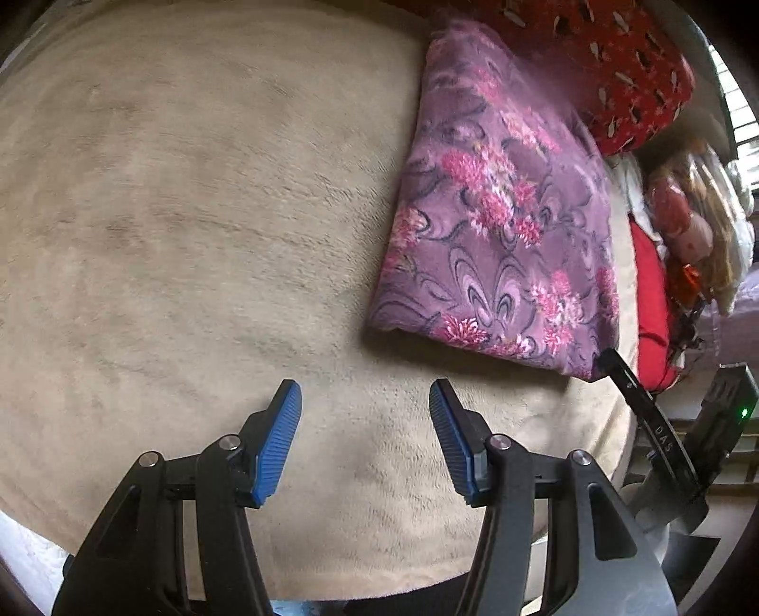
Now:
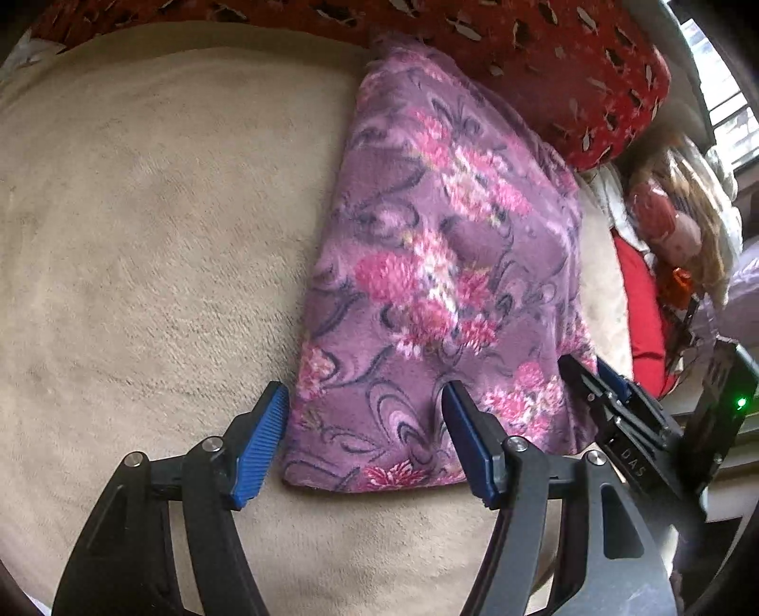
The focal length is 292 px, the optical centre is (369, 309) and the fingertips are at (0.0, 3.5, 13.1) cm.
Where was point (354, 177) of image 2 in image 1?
[434, 107]
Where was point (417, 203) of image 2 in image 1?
[483, 124]
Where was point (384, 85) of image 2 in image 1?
[450, 48]
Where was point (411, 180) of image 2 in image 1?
[477, 109]
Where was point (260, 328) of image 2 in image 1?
[359, 200]
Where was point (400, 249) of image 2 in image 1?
[472, 151]
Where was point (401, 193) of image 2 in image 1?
[470, 116]
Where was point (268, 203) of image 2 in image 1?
[364, 117]
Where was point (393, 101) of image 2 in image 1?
[459, 59]
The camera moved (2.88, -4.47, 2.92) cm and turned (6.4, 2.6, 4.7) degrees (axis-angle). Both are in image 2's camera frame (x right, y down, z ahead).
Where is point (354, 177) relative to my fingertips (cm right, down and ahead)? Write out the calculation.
Match in image 1: (434, 107)
Lens distortion: too large to triangulate
Estimated depth ≈ 12.0 cm
Right of the camera ≈ -0.7 cm
Down from the camera ≈ -5.9 cm
From the fingertips = (right, down, depth) - fingertips = (-0.7, -5.9, 12.0) - (0.0, 3.5, 13.1) = (-0.7, -9.4, -1.1) cm
Would closing now pinch that exact spot? no
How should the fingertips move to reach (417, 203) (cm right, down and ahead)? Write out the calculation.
Match in image 1: (483, 124)
Lens distortion: too large to triangulate
Estimated depth ≈ 11.6 cm
Right of the camera ≈ 2.0 cm
Down from the camera ≈ -4.5 cm
From the fingertips = (right, down, depth) - fingertips = (2.0, -4.5, 11.6) - (0.0, 3.5, 13.1) = (2.0, -8.0, -1.5) cm
Would closing now pinch that exact spot? no
